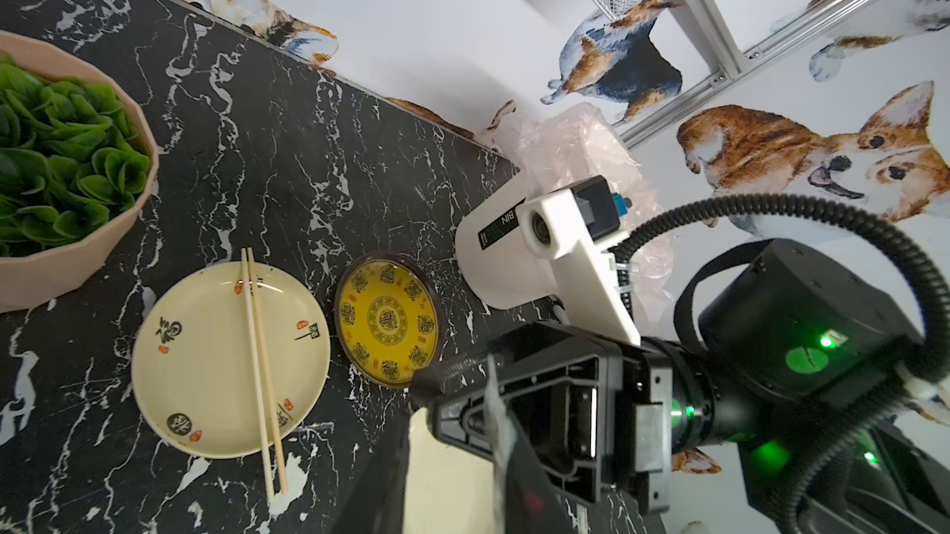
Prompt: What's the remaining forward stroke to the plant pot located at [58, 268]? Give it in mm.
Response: 115 mm

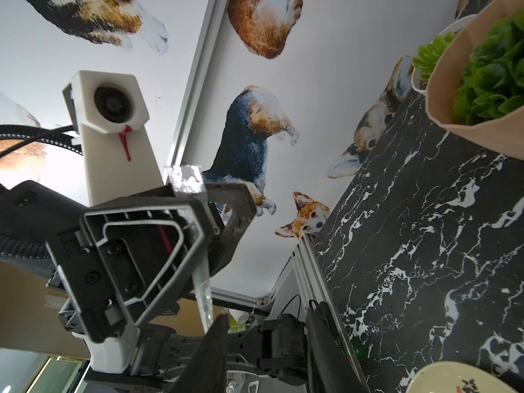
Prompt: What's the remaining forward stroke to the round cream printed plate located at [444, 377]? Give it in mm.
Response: 76 mm

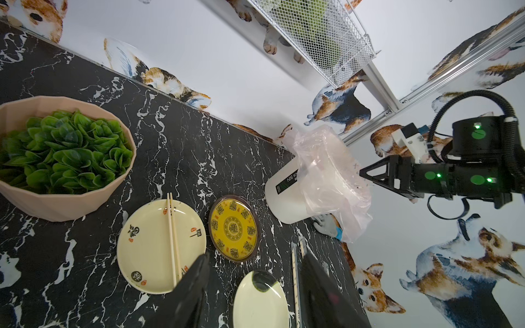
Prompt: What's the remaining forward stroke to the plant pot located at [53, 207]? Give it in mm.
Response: 104 mm

